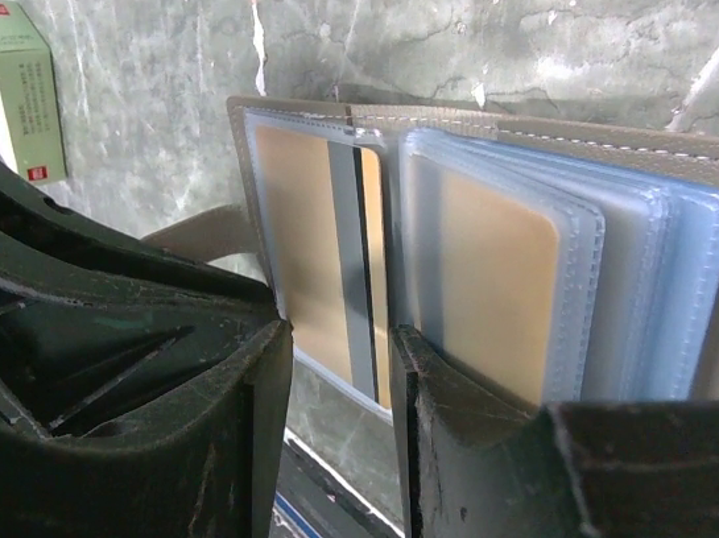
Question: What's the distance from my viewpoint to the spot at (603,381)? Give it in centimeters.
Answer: 10.3 centimeters

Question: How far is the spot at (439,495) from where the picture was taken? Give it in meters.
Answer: 0.071 meters

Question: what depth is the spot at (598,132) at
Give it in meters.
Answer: 0.095 meters

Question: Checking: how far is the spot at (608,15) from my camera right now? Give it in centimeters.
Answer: 8.8 centimeters

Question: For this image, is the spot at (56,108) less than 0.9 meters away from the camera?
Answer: yep

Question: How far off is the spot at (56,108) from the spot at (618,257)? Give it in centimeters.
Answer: 37.8 centimeters

